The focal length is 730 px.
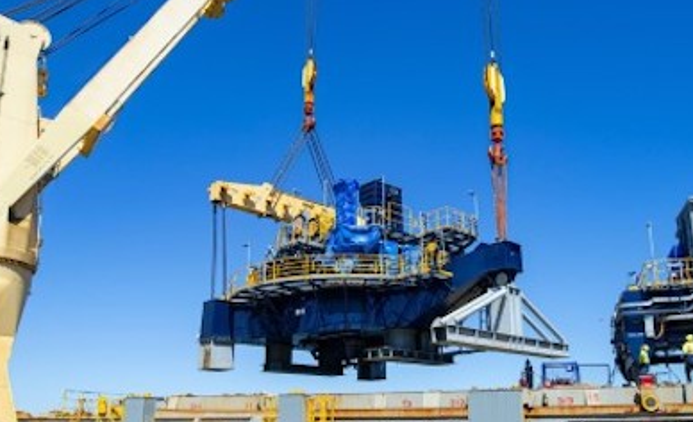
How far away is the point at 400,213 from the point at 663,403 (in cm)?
1994

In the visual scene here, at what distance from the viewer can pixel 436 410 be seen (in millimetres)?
22223

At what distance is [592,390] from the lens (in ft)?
68.0

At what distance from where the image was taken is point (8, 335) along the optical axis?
28.8m

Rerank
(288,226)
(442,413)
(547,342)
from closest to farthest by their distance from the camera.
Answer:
(442,413), (547,342), (288,226)

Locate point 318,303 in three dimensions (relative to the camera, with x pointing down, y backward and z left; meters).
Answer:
(4.35, -35.24, 1.20)

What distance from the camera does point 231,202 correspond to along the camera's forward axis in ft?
126

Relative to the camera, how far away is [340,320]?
34.5 metres

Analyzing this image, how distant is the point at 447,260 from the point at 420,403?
11.7 m

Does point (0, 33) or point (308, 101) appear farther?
point (308, 101)

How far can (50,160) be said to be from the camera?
29.4 meters

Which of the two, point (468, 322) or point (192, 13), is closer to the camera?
point (468, 322)

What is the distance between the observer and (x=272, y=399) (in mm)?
25307

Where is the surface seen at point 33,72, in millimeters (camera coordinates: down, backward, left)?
(-5624, -31433, 12498)

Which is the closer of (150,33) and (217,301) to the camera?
(150,33)

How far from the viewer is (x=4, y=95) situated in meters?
30.5

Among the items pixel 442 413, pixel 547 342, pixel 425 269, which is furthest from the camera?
pixel 425 269

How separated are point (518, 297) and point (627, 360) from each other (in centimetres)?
888

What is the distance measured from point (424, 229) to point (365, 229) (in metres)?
2.83

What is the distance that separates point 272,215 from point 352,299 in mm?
7402

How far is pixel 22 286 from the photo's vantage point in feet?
96.7

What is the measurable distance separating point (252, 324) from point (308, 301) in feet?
12.5

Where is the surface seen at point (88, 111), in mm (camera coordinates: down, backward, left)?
(-3841, -29704, 9792)
